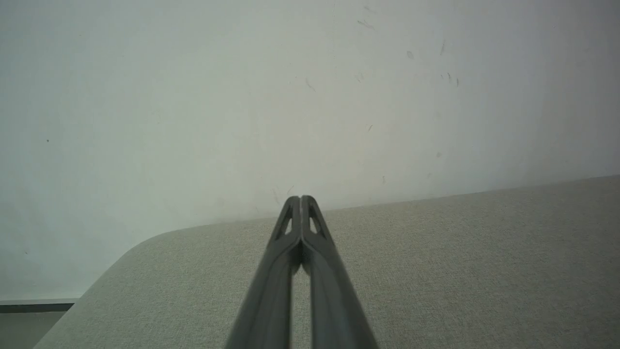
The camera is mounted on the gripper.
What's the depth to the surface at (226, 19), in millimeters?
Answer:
418 mm
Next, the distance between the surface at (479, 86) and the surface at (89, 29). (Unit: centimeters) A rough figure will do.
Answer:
76 cm
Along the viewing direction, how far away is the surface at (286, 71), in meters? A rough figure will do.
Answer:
0.45 m
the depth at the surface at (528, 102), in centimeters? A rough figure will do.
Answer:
48 cm
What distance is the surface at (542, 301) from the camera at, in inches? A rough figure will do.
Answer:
8 in
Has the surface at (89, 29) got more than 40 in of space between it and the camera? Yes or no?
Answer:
no
